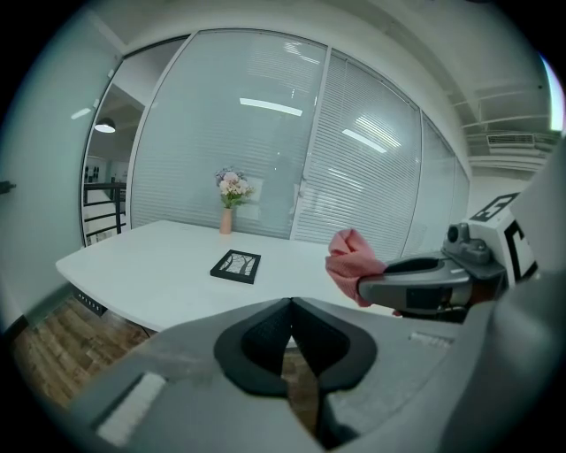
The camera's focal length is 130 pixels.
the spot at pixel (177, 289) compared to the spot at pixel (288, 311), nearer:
The spot at pixel (288, 311).
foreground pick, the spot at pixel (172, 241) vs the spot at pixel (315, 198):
The spot at pixel (172, 241).
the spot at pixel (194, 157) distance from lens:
60.6 cm.
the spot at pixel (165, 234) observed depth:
45.3 cm.
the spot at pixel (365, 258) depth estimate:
11.5 cm.
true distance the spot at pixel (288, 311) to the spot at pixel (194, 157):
85.3 cm.
